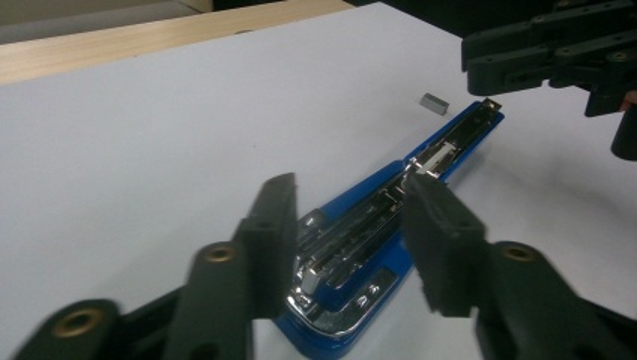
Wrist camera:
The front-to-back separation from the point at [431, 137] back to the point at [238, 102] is four centimetres.
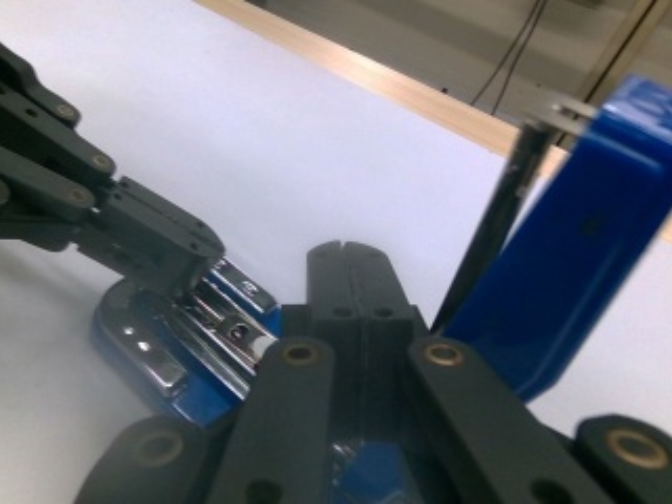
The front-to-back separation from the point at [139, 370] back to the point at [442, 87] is one hundred twenty-two centimetres.
